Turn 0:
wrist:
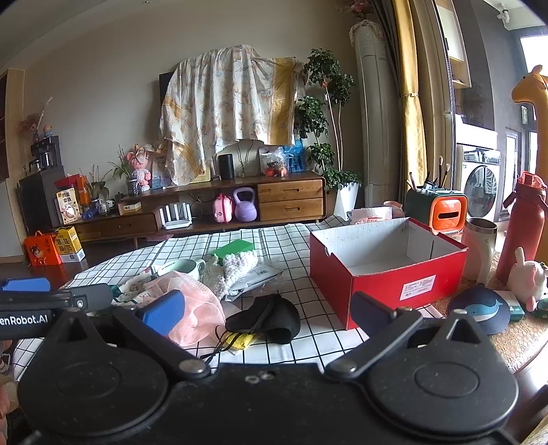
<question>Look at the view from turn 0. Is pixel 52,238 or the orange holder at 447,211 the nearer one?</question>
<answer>The orange holder at 447,211.</answer>
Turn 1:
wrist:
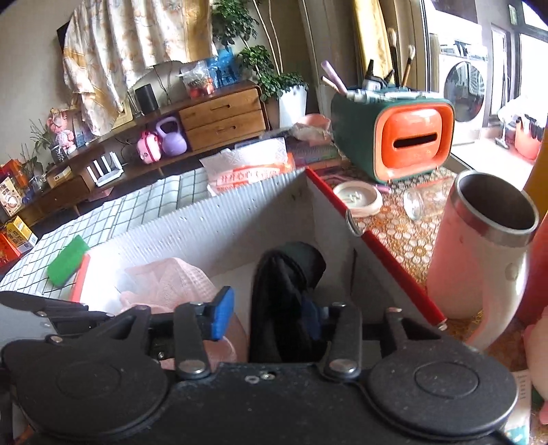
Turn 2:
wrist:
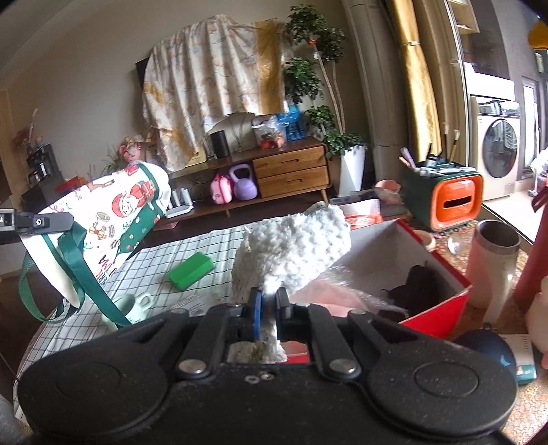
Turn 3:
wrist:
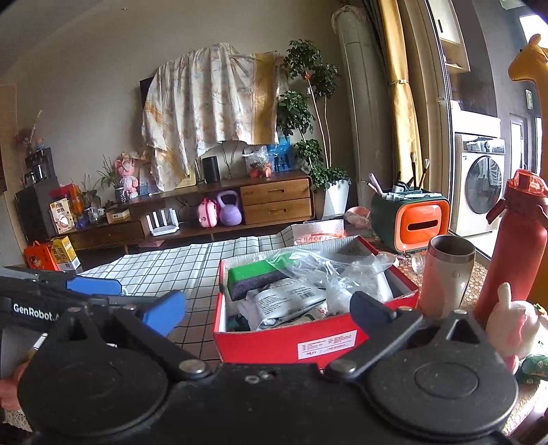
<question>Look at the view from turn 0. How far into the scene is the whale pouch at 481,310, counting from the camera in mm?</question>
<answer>322 mm.</answer>
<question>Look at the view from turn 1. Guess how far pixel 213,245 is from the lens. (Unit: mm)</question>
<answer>275 mm.</answer>
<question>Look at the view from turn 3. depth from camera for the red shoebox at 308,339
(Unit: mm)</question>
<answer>278 mm.</answer>
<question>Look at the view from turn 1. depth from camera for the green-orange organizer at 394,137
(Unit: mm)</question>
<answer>306 mm.</answer>
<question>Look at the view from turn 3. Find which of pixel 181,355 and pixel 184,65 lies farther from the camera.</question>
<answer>Pixel 184,65.</answer>
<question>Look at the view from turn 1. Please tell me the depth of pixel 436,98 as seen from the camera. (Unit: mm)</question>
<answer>287 mm.</answer>
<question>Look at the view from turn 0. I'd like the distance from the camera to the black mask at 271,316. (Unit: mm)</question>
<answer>372 mm.</answer>
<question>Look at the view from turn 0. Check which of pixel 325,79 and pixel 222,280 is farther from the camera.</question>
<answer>Pixel 325,79.</answer>
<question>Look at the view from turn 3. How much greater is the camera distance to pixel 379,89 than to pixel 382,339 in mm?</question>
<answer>1321 mm.</answer>
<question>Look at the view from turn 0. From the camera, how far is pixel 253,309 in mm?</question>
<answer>405 mm.</answer>
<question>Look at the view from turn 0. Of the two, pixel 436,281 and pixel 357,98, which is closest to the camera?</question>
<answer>Pixel 436,281.</answer>
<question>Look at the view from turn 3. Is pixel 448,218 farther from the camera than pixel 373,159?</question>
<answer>No.</answer>
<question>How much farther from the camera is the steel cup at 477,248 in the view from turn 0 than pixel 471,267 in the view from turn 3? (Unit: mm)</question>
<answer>101 mm.</answer>
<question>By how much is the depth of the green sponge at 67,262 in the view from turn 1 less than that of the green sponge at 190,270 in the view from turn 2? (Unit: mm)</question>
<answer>200 mm.</answer>
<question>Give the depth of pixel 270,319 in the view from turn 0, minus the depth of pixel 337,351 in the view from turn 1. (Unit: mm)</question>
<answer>299 mm.</answer>
